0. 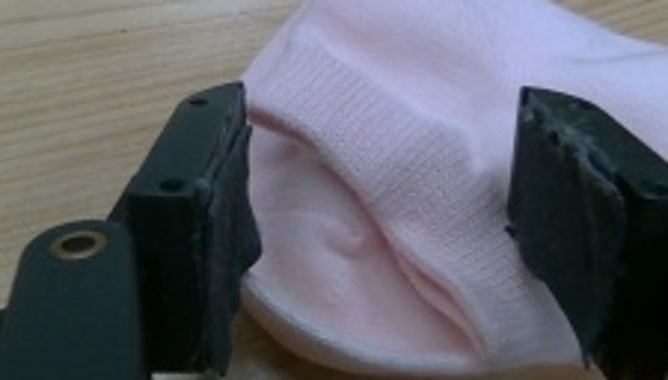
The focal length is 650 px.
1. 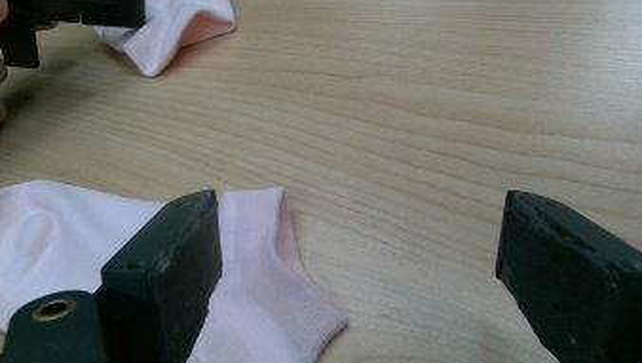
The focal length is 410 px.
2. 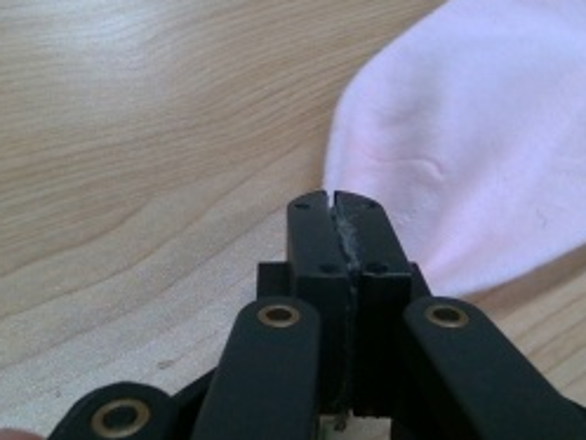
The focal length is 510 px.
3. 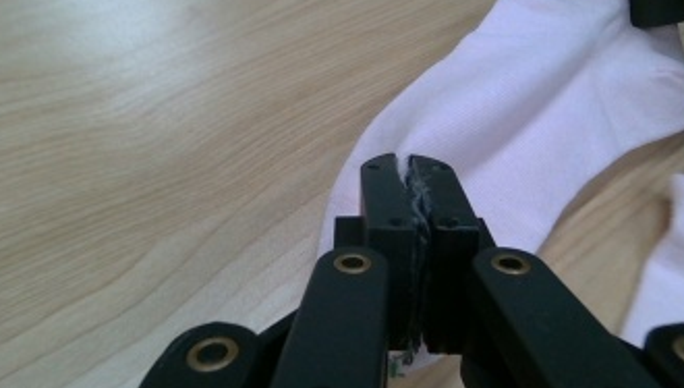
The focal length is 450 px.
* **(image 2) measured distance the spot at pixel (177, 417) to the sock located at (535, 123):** 12 centimeters
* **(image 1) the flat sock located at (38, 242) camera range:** 19 centimeters
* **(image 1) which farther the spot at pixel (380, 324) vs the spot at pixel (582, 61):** the spot at pixel (582, 61)
